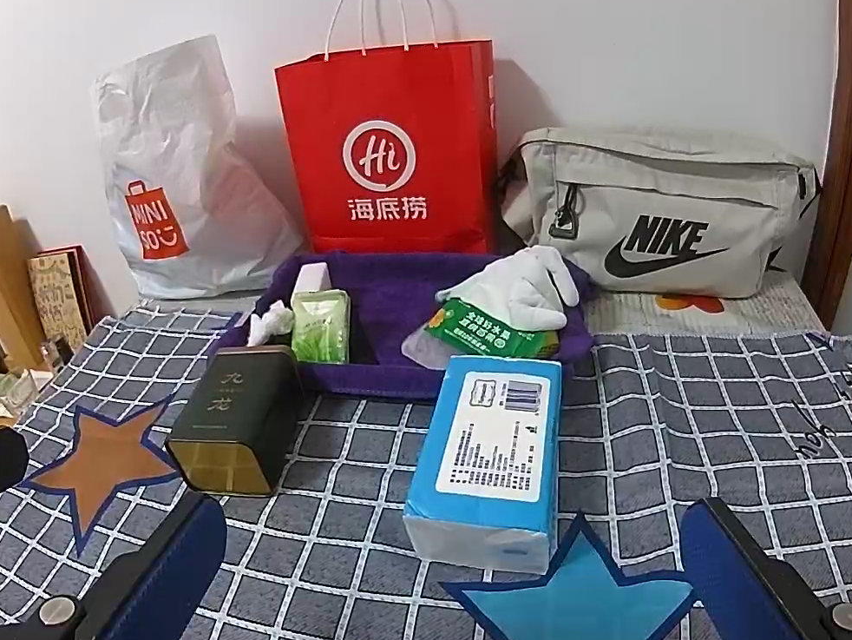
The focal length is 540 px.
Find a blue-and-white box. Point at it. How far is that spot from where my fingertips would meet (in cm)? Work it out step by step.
Where the fingertips would meet: pixel (459, 492), depth ≈ 12.9 cm
Blue-and-white box: pixel (484, 488), depth ≈ 31.8 cm
Forward = object depth - fingertip depth = 31.8 - 12.9 = 18.9 cm
Right of the fingertips ≈ 1.7 cm
Down from the fingertips ≈ 5.1 cm
Straight-line distance = √(forward² + right² + down²) = √(18.9² + 1.7² + 5.1²) = 19.6 cm
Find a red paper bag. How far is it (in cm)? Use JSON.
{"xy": [392, 131], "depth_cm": 54.7}
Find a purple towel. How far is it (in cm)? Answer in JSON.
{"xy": [392, 292], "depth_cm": 61.7}
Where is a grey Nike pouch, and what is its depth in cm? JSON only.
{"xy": [648, 209], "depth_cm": 53.6}
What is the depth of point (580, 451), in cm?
40.9
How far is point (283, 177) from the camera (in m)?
0.719
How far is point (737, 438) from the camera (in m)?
0.392
